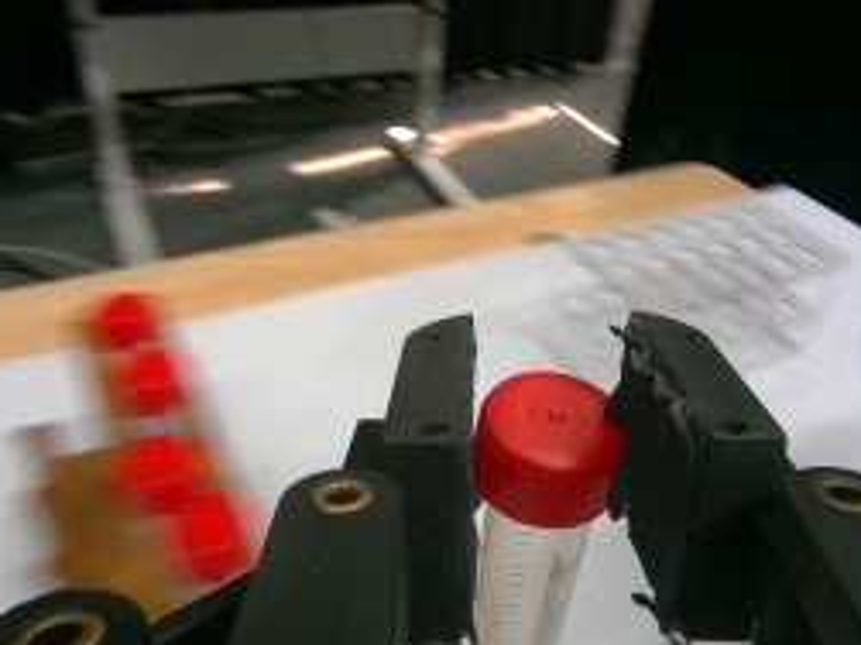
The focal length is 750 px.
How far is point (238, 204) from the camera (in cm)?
172.6
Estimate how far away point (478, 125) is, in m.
2.216
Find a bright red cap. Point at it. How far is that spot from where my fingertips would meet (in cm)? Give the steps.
Where the fingertips would meet: at (543, 404), depth ≈ 11.4 cm
Bright red cap: at (156, 375), depth ≈ 21.1 cm
Forward = object depth − fingertip depth = 21.1 − 11.4 = 9.7 cm
Right of the fingertips ≈ -10.1 cm
Down from the fingertips ≈ -0.2 cm
Distance = √(forward² + right² + down²) = √(9.7² + (-10.1)² + (-0.2)²) = 14.0 cm
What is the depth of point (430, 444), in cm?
7.5
